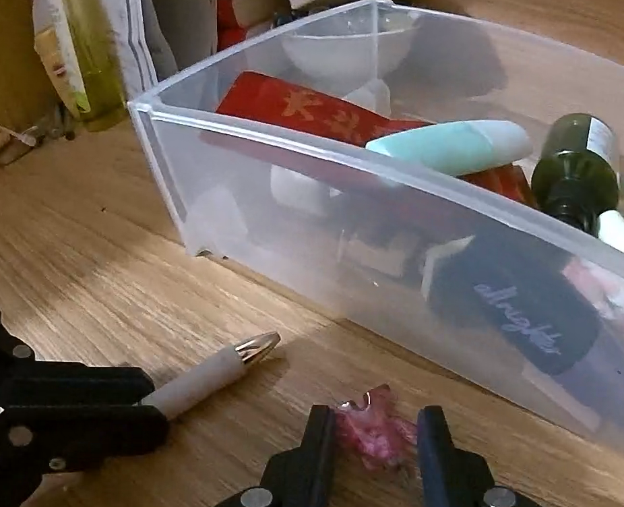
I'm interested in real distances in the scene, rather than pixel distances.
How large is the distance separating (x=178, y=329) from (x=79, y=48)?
262 mm

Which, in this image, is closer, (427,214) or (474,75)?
(427,214)

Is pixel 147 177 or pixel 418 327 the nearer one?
pixel 418 327

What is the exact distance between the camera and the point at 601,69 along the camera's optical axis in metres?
0.155

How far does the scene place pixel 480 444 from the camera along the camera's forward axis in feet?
0.370

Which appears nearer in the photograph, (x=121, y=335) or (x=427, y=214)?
(x=427, y=214)

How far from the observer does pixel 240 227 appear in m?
0.153

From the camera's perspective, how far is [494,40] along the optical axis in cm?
18.5

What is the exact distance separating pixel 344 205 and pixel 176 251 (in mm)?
112

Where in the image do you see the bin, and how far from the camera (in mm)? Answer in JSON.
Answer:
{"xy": [515, 356], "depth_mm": 104}

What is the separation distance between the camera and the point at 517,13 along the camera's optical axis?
0.245m

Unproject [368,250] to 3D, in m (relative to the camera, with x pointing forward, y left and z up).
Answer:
(0.114, -0.016, 0.001)

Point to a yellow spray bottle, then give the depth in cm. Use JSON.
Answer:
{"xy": [77, 25], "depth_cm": 25.3}

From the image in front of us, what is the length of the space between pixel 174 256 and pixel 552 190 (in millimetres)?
170

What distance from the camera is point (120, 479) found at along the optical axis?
118 mm

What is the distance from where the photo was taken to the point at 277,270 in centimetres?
15.9

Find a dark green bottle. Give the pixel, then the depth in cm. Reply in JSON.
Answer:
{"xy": [572, 167], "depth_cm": 14.5}

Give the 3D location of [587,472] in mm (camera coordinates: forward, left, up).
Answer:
(98, -88, -68)

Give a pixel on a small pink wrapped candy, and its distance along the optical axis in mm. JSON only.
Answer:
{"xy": [373, 430], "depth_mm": 119}

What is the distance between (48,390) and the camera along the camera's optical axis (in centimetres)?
10.7

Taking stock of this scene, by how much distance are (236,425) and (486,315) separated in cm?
8.7
